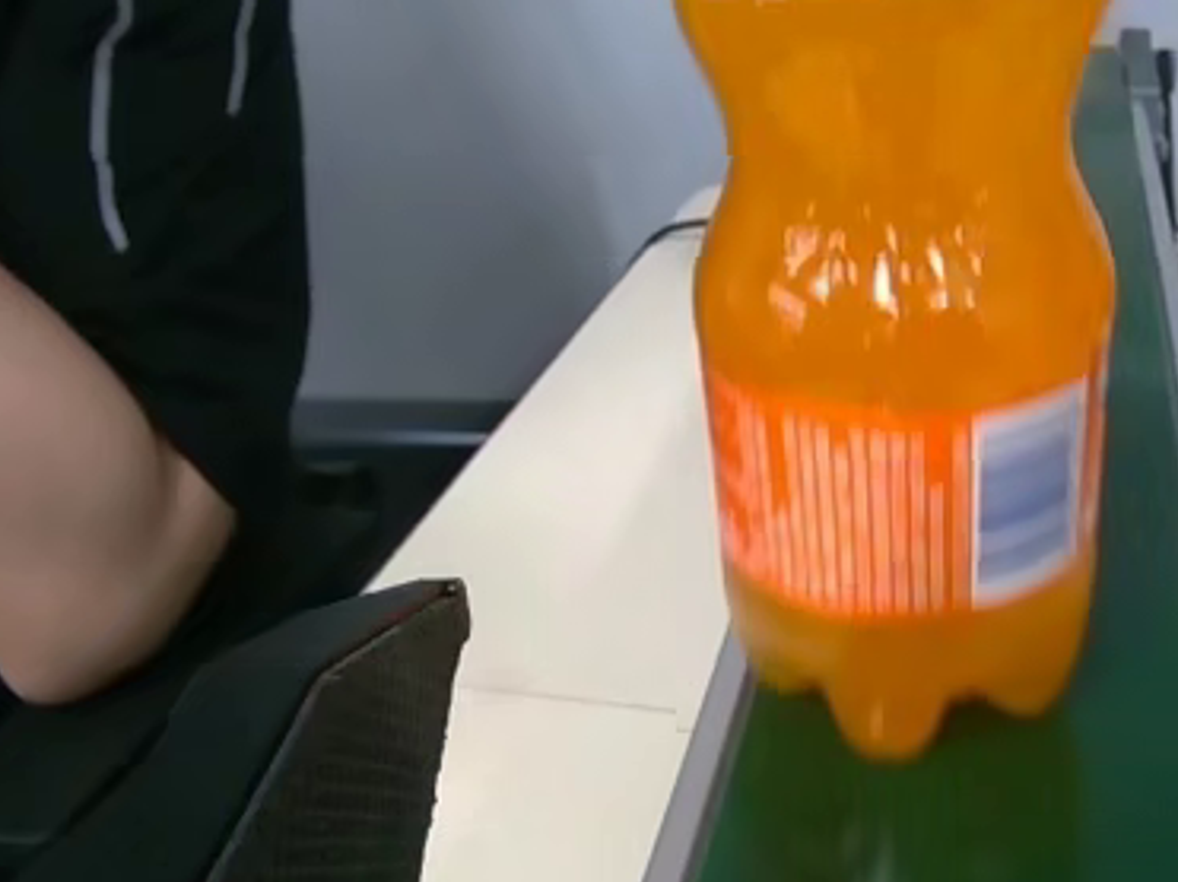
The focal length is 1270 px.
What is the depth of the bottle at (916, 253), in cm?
18.1
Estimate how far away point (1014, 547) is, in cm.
18.1
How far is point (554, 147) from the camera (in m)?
0.861
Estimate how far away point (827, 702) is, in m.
0.201
